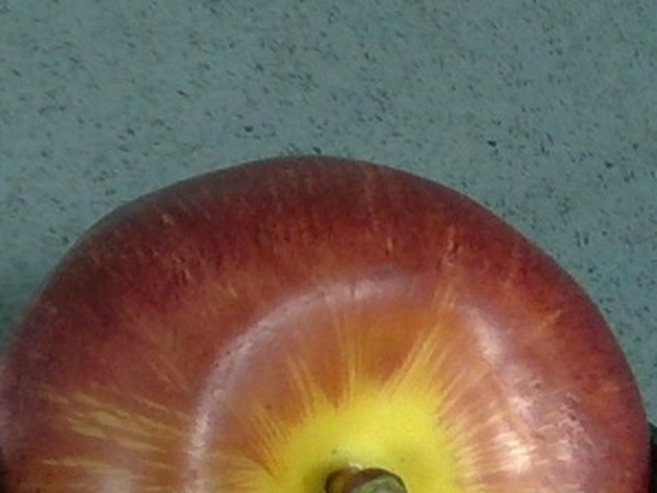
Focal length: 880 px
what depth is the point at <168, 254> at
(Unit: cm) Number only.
8.6
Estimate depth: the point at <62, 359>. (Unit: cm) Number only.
8.3
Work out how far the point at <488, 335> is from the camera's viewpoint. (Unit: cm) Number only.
8.7
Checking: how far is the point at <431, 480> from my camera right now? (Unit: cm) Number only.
8.4
